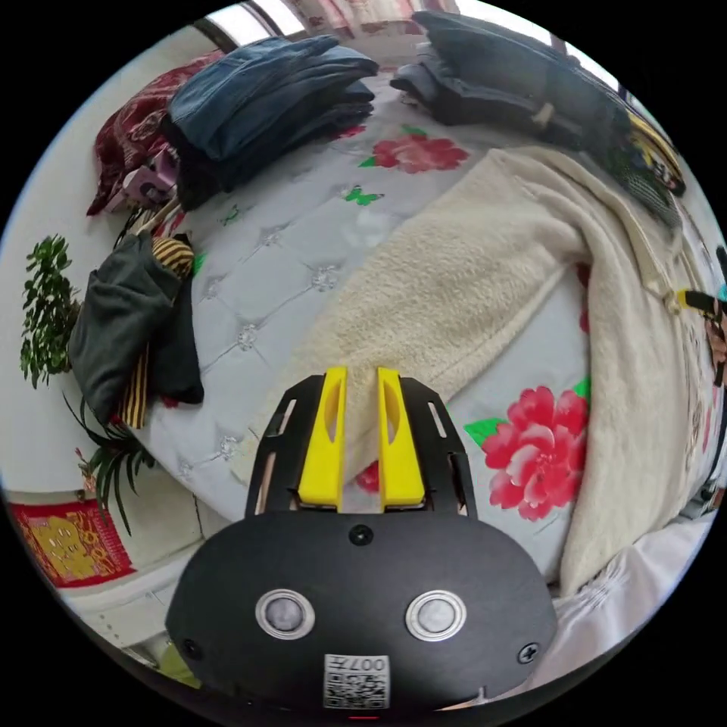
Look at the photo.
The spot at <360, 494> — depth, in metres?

0.235 m

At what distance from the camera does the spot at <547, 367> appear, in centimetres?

20.3 cm

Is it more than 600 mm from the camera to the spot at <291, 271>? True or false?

false

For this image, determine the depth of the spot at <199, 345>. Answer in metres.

0.329 m

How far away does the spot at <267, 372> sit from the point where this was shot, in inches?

11.3 in

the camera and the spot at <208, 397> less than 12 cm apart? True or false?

false

